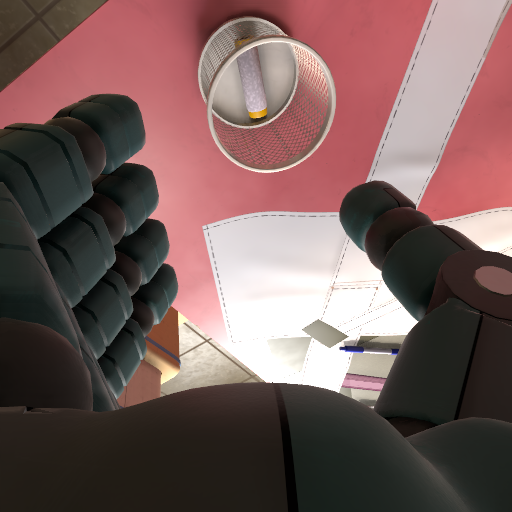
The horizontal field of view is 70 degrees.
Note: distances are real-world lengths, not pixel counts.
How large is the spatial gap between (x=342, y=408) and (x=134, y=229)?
131 millimetres

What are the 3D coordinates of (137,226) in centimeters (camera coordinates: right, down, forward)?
(-4.9, -1.2, 15.3)

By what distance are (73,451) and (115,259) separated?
0.11m

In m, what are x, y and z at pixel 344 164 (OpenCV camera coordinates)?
(0.090, -0.093, 0.371)

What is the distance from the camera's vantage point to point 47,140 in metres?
0.10

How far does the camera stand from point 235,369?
1824 millimetres

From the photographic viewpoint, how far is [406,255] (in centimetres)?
12.9

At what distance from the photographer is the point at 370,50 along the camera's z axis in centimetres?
30.8

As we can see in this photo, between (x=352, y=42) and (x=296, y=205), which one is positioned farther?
(x=296, y=205)

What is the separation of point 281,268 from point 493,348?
35.5 centimetres

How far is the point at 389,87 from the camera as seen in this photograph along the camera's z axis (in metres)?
0.33

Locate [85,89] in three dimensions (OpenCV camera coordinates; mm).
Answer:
(-134, -131, 287)

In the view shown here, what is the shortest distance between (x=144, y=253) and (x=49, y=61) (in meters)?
0.21

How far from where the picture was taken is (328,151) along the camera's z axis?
1.179 ft

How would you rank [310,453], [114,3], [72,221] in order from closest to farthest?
1. [310,453]
2. [72,221]
3. [114,3]

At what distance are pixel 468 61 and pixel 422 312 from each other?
1.024 ft

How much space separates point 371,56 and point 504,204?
0.27 m

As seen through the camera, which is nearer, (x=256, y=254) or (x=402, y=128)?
(x=402, y=128)

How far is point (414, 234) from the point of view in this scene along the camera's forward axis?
0.13 metres

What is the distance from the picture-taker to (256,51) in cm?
27.7

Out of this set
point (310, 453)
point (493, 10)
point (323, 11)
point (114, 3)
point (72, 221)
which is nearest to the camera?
point (310, 453)

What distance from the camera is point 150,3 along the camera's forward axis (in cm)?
26.1

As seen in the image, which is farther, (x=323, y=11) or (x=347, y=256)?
(x=347, y=256)
